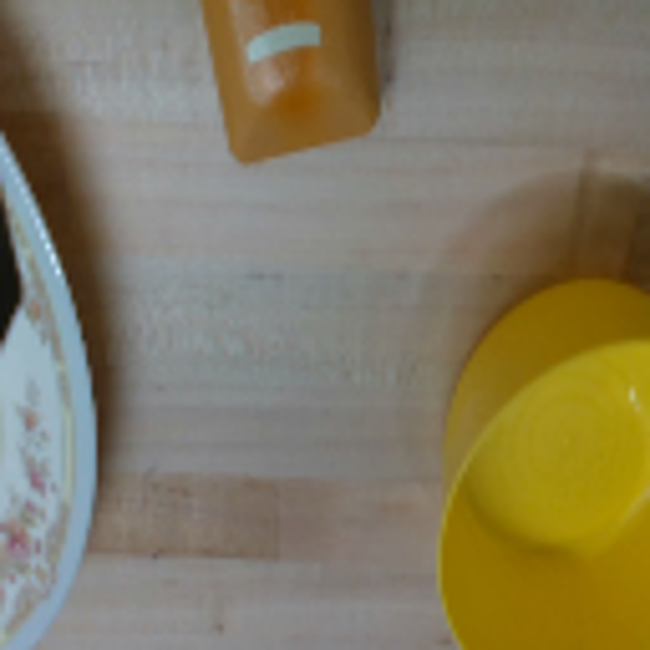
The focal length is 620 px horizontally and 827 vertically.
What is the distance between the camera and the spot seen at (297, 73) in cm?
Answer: 17.4 cm.
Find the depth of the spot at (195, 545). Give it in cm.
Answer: 27.2 cm.
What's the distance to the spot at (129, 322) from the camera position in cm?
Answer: 23.1 cm.
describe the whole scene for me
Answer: a light wooden surface is seen from above, with a few things cut off by the edges of the view. a yellow cup-like container is at the lower right, and the end of an orange object with a pale stripe pokes in at the top. on the left is part of a white dish or tray with a floral pattern and a pale rim.
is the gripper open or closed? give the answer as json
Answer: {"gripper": "not visible"}
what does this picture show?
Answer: a blurry top-down view of a wooden surface with a yellow cup-like container, part of a floral-patterned dish or tray and the end of an orange object.
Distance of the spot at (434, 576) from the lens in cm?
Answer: 27.5 cm.
